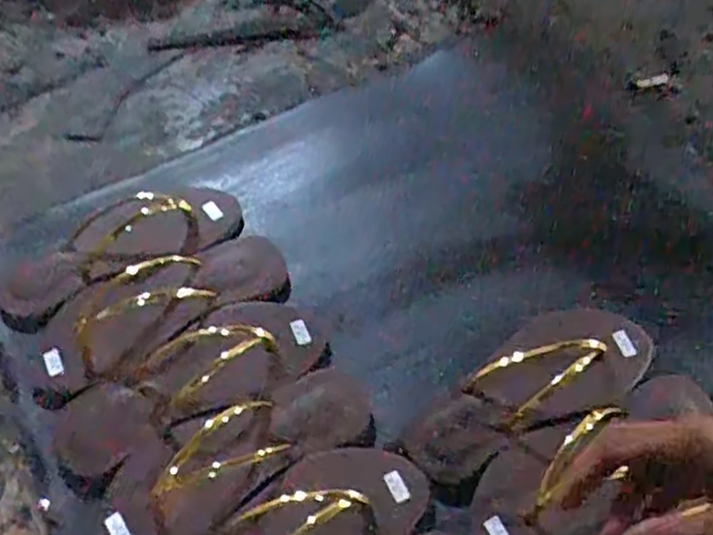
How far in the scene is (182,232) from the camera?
0.685m

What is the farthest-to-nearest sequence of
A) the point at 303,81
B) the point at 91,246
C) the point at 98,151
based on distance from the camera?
the point at 303,81
the point at 98,151
the point at 91,246

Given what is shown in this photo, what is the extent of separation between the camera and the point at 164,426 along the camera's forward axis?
0.579 meters

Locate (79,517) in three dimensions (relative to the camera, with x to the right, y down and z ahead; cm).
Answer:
(-21.9, 19.8, 55.7)

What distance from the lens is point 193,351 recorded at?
23.97 inches

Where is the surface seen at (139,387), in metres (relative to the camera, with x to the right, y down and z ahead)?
(-0.185, 0.102, 0.597)

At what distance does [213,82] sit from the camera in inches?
34.41

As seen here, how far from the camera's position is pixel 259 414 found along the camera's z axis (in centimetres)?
58.8

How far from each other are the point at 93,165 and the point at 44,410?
0.974ft

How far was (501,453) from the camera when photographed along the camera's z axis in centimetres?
55.5

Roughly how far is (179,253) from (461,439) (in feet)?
1.042

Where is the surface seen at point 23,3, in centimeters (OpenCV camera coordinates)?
(-46.9, -37.2, 99.2)

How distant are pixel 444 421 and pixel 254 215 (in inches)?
11.82

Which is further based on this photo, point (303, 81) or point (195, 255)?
point (303, 81)

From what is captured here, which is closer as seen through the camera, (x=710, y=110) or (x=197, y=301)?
(x=197, y=301)

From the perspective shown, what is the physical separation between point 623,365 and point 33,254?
57.1cm

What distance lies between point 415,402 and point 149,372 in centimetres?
23.0

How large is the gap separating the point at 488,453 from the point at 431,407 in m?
0.059

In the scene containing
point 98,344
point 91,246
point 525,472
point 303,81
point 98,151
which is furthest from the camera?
point 303,81

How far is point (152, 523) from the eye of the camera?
540 millimetres

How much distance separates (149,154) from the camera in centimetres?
79.5

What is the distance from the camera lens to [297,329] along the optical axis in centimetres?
64.2

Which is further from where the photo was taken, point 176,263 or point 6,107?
point 6,107
